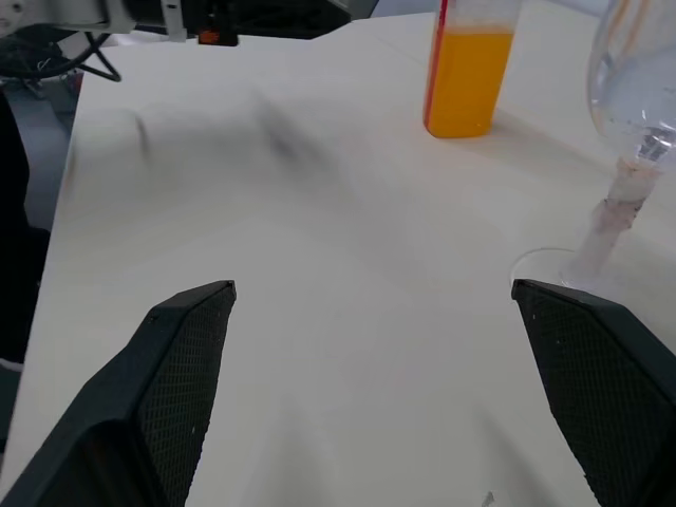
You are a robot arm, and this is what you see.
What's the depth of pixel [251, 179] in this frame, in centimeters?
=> 31.3 cm from the camera.
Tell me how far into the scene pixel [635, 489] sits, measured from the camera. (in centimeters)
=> 6.3 cm, roughly.
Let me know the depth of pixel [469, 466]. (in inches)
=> The camera is 6.2 in from pixel [469, 466].
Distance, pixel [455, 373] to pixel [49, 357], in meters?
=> Best guess: 0.196 m.
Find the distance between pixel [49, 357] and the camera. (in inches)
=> That's 8.0 in.
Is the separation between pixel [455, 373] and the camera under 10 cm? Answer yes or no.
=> no
